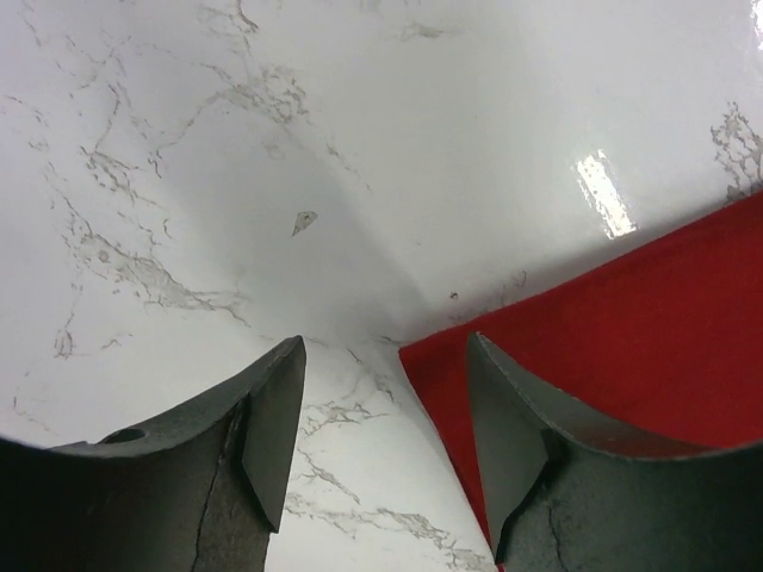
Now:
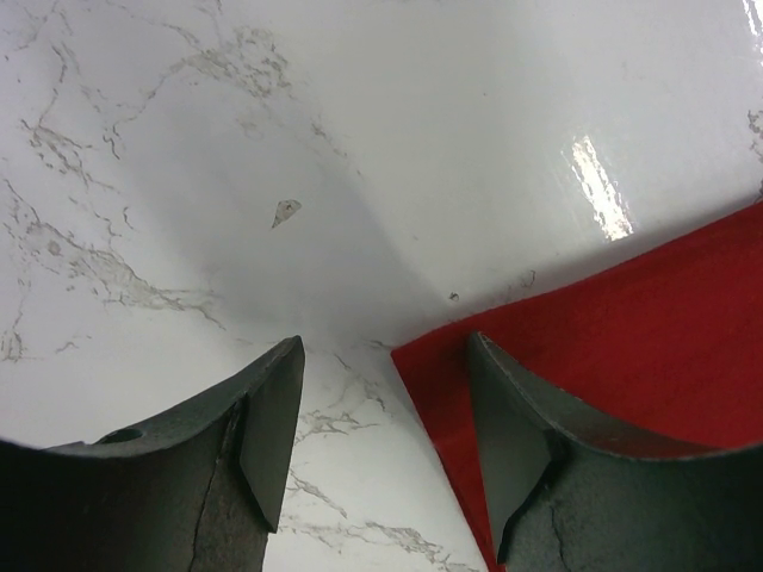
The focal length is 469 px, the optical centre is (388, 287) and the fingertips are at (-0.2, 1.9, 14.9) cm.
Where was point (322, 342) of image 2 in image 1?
[336, 338]
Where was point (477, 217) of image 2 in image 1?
[473, 223]
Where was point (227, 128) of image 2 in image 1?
[253, 150]
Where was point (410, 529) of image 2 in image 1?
[419, 515]
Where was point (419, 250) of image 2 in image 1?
[421, 254]
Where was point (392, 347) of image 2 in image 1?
[400, 342]
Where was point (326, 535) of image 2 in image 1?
[340, 521]
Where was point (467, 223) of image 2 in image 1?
[464, 229]
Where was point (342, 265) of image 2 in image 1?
[353, 268]
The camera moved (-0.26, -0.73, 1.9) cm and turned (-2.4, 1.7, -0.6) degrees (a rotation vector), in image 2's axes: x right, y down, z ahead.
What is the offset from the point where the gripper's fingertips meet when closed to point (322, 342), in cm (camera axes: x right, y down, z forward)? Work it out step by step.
Match in image 1: (336, 338)
Lens distortion: small
With the camera's turn undone = (336, 338) rotated by (2.4, -1.7, 0.6) degrees = (322, 318)
Shift in y = 318 - 342 = -24 px
Pixels from centre = 318 - 287 = 31 px
Depth = (focal length × move down - pixels from centre × move ahead) / shift = (469 × (-0.73) - 31 × 1.9) / (-24) = (-342.37 - 58.9) / (-24) = -401.27 / (-24) = 16.7 cm
Right of the camera = (x - centre x) × depth / focal length = (322 - 388) × 16.7 / 469 = -2.4 cm
Down from the camera = (y - centre y) × depth / focal length = (342 - 287) × 16.7 / 469 = 2.0 cm
From the fingertips = (right, down, depth) - fingertips = (-2.4, 2.0, 16.7) - (-0.2, 1.9, 14.9) = (-2.2, 0.1, 1.8) cm
Between the fingers? maybe
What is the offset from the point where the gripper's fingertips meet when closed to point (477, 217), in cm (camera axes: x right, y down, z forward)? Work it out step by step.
Match in image 1: (473, 223)
Lens distortion: small
With the camera's turn undone = (473, 223) rotated by (2.4, -1.7, 0.6) degrees = (460, 204)
Shift in x = 460 - 477 = -17 px
Pixels from centre = 460 - 388 = 72 px
Depth = (focal length × move right - pixels from centre × move ahead) / shift = (469 × (-0.26) - 72 × 1.9) / (-17) = (-121.94 - 136.8) / (-17) = -258.74 / (-17) = 15.2 cm
Right of the camera = (x - centre x) × depth / focal length = (477 - 388) × 15.2 / 469 = 2.9 cm
Down from the camera = (y - centre y) × depth / focal length = (217 - 287) × 15.2 / 469 = -2.3 cm
From the fingertips = (right, down, depth) - fingertips = (2.9, -2.3, 15.2) - (-0.2, 1.9, 14.9) = (3.1, -4.2, 0.3) cm
Between the fingers? no
